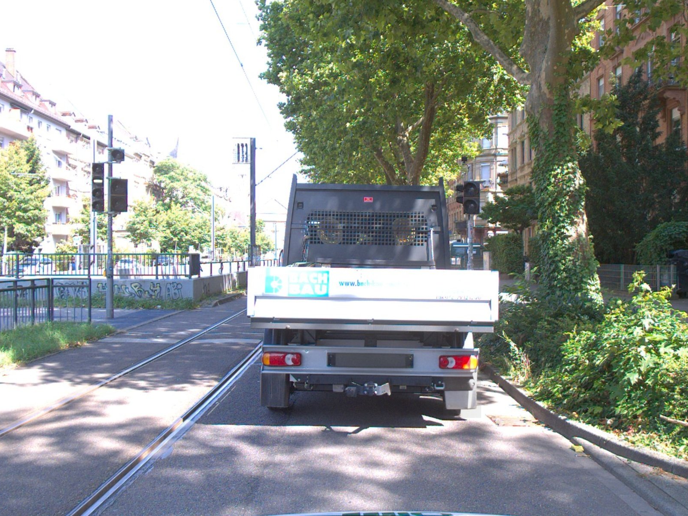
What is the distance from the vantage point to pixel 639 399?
5.76 m

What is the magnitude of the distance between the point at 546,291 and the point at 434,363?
4.83m

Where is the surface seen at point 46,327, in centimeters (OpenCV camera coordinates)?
(-537, 119, 1267)

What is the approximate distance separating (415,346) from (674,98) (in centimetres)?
2906

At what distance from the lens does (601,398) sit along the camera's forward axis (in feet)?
21.2

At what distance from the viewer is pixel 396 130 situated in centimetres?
2895

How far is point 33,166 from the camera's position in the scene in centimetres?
5713

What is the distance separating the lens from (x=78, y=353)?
10768 mm

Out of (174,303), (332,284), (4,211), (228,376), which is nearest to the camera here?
(332,284)

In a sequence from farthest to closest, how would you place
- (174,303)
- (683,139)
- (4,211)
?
(4,211), (683,139), (174,303)

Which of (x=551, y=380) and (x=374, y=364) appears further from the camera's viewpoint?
(x=551, y=380)

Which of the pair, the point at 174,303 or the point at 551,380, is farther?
the point at 174,303

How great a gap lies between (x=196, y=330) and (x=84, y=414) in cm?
756

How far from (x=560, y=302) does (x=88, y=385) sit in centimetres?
611

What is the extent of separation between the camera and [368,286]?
18.9ft

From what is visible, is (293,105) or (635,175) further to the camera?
(293,105)

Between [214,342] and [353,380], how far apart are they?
646 centimetres

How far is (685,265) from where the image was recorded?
2116 cm

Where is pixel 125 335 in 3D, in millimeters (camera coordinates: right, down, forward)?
(-4110, 1393, 13179)

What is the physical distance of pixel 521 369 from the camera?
326 inches

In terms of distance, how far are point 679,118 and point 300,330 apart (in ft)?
101

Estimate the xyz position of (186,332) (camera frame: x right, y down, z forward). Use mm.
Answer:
(-3100, 1404, 13771)

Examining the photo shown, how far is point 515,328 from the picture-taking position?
10069 millimetres
